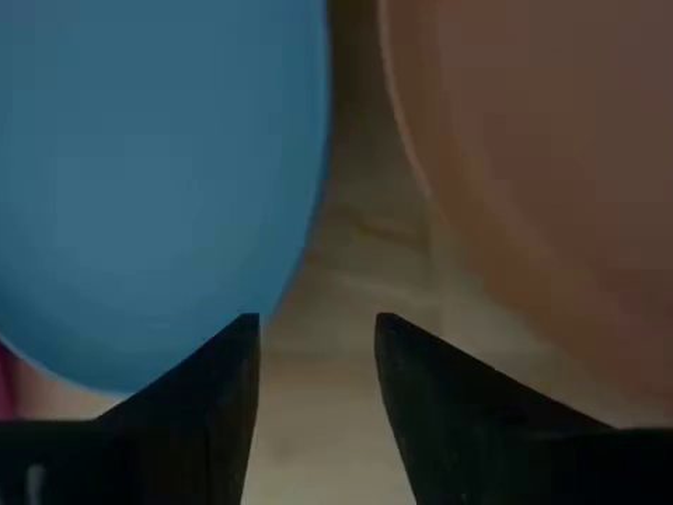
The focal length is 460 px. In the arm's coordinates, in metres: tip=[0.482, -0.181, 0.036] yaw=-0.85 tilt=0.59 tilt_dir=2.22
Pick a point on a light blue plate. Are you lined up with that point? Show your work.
Light blue plate: pixel (105, 125)
Spot straight below the gripper: (380, 294)
Offset right in the image ≈ -0.106 m
Offset up in the image ≈ 0.048 m
Image right, in the arm's axes = (cos(yaw), sin(yaw)) = (cos(-0.85), sin(-0.85)) = (0.660, -0.751)
Image up, in the arm's axes = (-sin(yaw), cos(yaw)) = (0.751, 0.660)
Move = offset right × image right + offset up × image up = -0.106 × (0.660, -0.751) + 0.048 × (0.751, 0.660) = (-0.034, 0.111) m
Goal = tip + move = (0.482, -0.181) + (-0.034, 0.111) = (0.448, -0.070) m
Length of the move = √((-0.034)² + 0.111²) = 0.116 m
Lined up (within 0.02 m)? 0.116 ≥ 0.02, so no
